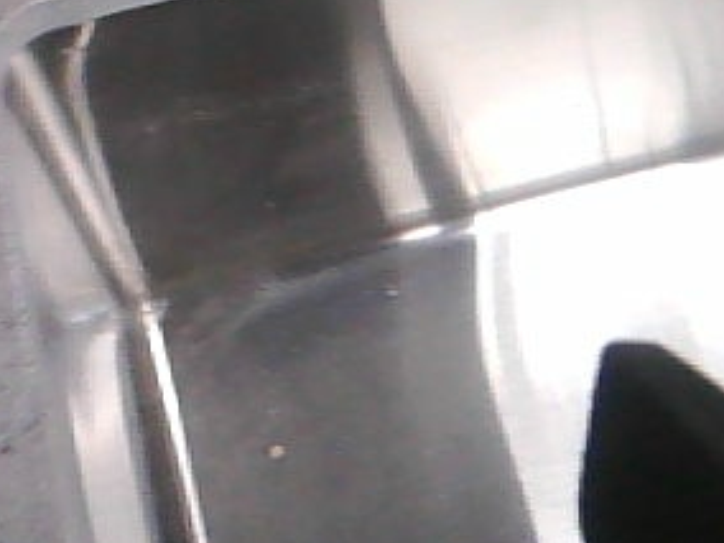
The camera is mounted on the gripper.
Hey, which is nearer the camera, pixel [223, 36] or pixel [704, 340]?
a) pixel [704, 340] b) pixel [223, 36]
b)
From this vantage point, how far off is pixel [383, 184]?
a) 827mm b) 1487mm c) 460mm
c)
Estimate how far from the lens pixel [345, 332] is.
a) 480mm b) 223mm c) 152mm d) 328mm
a)
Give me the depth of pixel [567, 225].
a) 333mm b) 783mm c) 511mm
c)
